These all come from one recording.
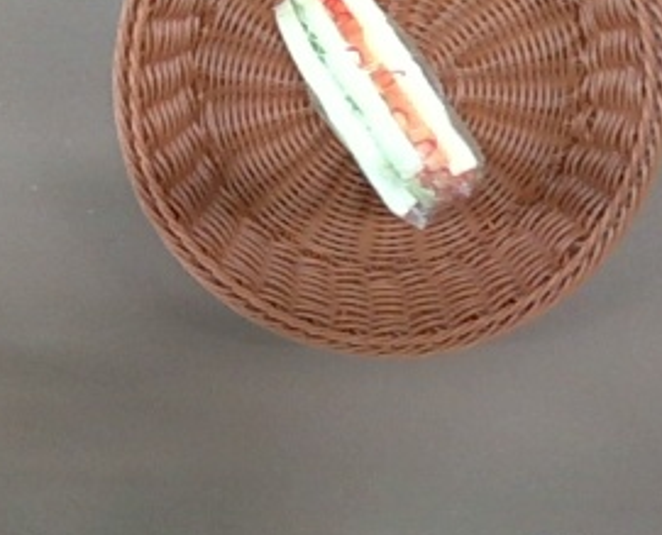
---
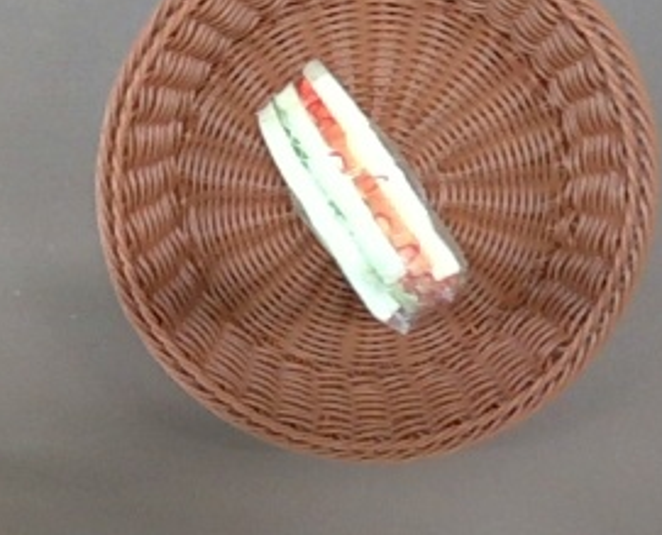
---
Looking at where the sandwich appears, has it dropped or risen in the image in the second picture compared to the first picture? Dropped.
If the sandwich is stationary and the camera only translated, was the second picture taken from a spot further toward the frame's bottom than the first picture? No.
